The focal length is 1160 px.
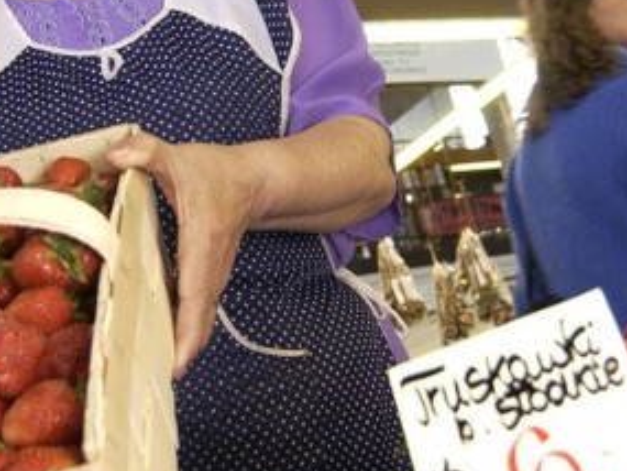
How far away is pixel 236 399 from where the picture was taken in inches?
53.1

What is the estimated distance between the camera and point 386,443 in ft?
4.75

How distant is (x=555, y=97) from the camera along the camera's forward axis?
2.33m

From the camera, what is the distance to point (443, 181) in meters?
16.5

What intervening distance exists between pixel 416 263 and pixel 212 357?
14625 mm

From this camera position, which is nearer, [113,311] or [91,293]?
[113,311]

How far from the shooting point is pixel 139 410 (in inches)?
36.6

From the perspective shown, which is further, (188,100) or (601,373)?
(188,100)

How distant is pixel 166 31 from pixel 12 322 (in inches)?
21.5

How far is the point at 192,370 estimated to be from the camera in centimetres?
136

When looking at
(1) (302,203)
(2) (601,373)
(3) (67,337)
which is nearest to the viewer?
(2) (601,373)

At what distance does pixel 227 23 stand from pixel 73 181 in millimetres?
396

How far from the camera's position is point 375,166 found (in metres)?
1.34

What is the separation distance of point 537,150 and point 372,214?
100 cm

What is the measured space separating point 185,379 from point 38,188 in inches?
16.1

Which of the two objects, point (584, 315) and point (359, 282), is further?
point (359, 282)

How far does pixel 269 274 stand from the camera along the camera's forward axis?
54.7 inches

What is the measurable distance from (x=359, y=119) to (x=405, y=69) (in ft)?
18.3

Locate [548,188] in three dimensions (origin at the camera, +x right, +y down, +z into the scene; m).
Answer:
(0.47, -0.09, 2.28)

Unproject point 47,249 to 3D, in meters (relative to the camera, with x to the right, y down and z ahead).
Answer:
(-0.24, 0.01, 1.06)

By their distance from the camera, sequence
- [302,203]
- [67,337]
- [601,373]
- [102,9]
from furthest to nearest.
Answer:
[102,9] → [302,203] → [67,337] → [601,373]

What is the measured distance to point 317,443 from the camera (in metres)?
1.38

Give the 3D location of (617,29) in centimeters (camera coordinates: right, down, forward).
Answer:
(65, -44, 242)
